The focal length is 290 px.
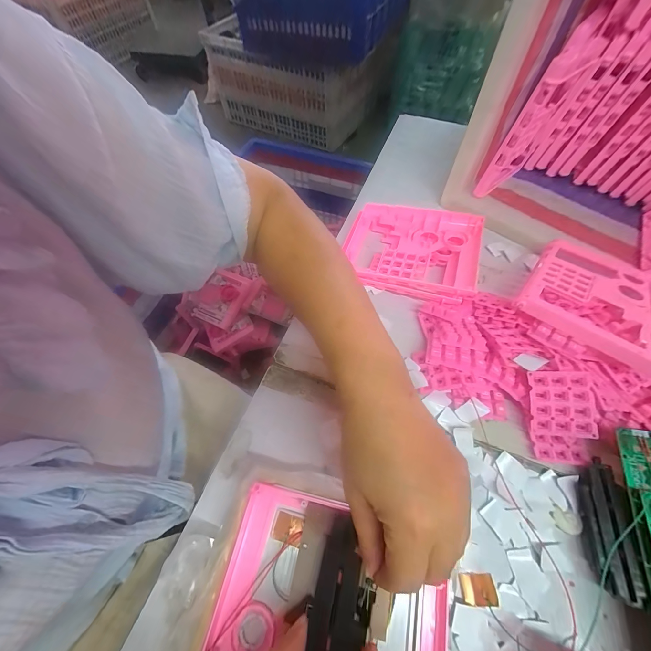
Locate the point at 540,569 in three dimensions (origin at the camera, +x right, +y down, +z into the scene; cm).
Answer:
(18.3, 20.8, 25.1)

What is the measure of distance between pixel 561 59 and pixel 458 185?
167 mm

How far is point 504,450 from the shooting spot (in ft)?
0.955

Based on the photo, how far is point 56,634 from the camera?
0.240m

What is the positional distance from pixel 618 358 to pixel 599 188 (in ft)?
1.079

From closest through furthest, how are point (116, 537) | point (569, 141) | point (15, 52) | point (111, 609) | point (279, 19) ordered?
point (15, 52)
point (116, 537)
point (111, 609)
point (569, 141)
point (279, 19)

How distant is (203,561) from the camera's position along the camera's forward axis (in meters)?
0.236

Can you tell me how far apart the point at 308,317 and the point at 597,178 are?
20.23 inches

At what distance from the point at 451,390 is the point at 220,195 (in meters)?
0.285

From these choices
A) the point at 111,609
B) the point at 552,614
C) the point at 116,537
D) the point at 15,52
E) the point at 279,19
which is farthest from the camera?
the point at 279,19

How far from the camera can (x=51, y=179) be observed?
15.6cm

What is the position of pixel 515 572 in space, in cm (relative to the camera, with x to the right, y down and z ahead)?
(16.2, 21.1, 25.0)

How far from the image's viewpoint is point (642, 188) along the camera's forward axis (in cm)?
42.0

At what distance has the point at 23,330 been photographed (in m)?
0.155

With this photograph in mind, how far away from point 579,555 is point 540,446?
88 millimetres

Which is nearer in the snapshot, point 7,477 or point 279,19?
point 7,477

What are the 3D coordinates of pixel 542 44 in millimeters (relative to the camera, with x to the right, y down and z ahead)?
(254, -330, 344)

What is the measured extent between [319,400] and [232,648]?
0.197 m

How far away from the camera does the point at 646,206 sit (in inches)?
16.77

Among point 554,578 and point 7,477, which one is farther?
point 554,578

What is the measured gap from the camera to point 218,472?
29.2cm

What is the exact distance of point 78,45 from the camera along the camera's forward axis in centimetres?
17.1
